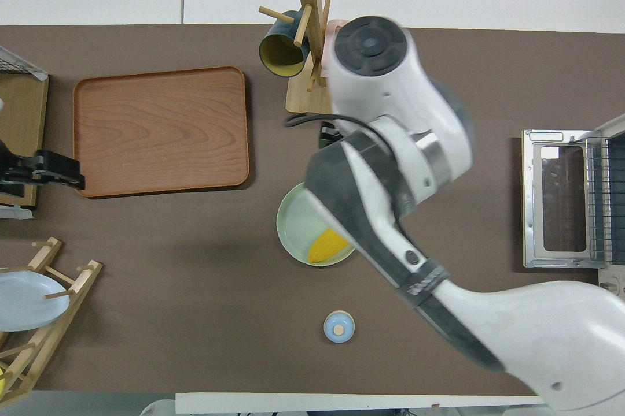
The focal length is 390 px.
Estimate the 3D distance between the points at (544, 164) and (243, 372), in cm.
77.4
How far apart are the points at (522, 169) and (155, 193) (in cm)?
78.3
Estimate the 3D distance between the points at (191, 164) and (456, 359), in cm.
69.7
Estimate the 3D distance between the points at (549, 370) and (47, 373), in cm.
95.5
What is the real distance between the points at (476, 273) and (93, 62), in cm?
96.5
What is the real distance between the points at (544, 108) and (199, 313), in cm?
87.2
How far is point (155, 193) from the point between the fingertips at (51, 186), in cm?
27.2
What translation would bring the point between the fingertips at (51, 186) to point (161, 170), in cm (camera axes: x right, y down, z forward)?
2.8, -5.0, 27.2
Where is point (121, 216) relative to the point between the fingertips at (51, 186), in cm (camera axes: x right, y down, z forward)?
-5.6, 5.1, 26.8
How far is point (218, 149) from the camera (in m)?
0.852
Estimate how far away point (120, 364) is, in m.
0.814
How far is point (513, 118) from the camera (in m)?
0.875
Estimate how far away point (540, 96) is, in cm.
87.8
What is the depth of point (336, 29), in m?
0.652
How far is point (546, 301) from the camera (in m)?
0.327
